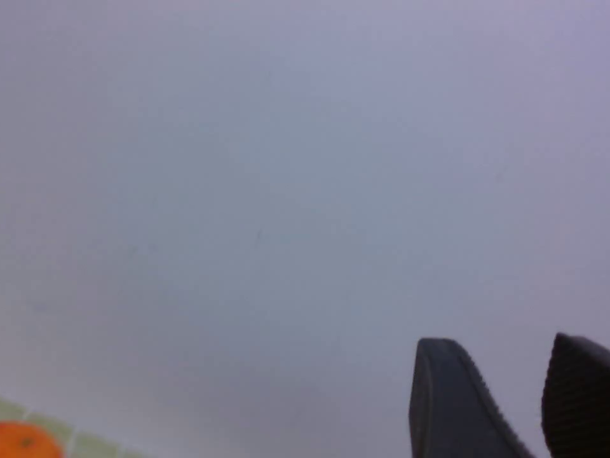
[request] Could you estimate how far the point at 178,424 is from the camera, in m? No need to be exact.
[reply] I'd estimate 0.59 m.
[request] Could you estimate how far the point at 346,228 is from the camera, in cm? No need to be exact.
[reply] Roughly 59 cm.
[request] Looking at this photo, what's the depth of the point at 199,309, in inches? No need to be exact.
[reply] It's 22 in away.
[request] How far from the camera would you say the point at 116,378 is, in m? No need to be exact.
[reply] I'd estimate 0.56 m.
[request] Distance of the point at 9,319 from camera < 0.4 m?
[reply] no
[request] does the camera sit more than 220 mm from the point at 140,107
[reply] yes
